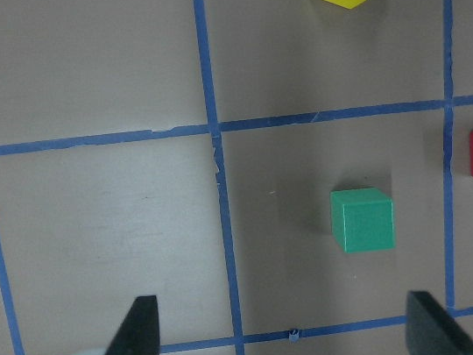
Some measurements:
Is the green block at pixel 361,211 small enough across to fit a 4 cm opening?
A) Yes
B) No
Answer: B)
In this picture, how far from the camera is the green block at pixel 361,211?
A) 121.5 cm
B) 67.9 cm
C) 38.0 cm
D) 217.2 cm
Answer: C)
